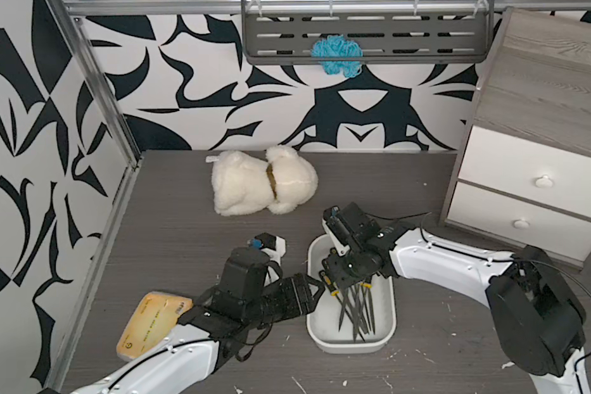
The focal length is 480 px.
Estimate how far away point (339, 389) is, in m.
0.860
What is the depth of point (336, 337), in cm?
91.4
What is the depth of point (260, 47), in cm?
95.0
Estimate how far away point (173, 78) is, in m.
1.090
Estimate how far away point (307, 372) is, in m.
0.878
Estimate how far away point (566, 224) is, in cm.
91.5
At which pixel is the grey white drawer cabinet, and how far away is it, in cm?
(568, 127), 83.2 cm
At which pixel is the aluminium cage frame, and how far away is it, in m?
(72, 3), 0.926 m
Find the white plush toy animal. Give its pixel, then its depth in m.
(242, 184), 1.010 m
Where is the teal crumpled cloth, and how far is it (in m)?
(331, 45), 0.923 m
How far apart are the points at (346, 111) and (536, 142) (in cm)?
48.7
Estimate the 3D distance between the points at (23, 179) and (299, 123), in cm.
60.0
